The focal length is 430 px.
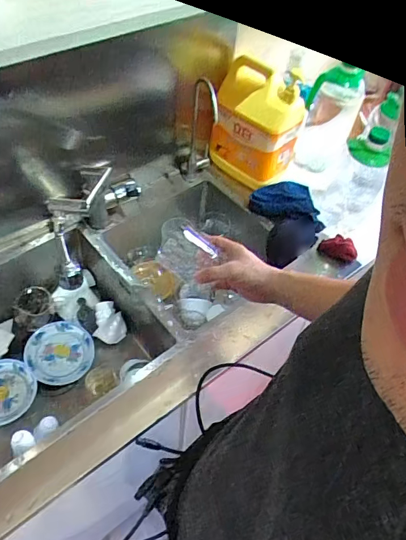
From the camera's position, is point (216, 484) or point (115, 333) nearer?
point (216, 484)

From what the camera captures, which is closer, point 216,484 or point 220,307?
point 216,484

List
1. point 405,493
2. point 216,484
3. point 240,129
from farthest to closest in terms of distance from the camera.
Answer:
point 240,129 → point 216,484 → point 405,493

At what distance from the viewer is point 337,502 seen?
227 mm

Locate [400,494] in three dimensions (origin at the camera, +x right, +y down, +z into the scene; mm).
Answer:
(91, 104, 197)

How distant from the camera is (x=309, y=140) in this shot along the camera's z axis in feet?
3.701

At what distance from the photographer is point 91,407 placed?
0.756 m

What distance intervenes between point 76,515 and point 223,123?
0.966 m

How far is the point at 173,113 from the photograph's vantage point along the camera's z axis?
3.546 feet

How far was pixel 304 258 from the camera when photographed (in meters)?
1.005

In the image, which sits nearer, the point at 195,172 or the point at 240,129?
the point at 240,129

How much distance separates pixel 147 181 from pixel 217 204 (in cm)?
19.2

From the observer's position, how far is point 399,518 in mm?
194

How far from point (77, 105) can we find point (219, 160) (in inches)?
19.86

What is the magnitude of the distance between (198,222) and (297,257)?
0.281 meters

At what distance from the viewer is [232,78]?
101.5cm

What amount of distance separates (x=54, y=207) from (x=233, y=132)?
0.515 meters

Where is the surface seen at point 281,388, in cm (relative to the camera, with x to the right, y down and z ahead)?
(6.5, 9.8, 35.2)

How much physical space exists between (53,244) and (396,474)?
0.945 metres

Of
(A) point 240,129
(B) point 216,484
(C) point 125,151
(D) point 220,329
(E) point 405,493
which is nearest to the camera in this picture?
(E) point 405,493

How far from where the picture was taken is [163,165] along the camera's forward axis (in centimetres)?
115.4

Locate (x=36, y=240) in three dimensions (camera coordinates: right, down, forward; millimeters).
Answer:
(-392, -70, 1010)

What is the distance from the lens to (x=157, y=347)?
1.062 m
